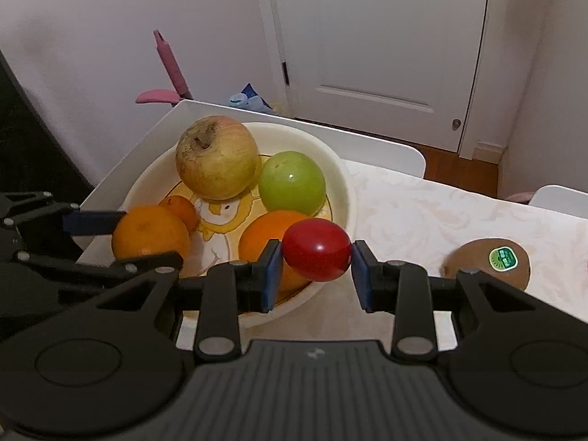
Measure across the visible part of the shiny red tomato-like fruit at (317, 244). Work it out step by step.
Real size ≈ 2.6 cm
Edges: (317, 218), (317, 281)
Size in pixels = 281 - 218 = 63 px
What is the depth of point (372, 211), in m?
0.265
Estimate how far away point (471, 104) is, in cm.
106.4
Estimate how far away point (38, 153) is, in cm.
43.5
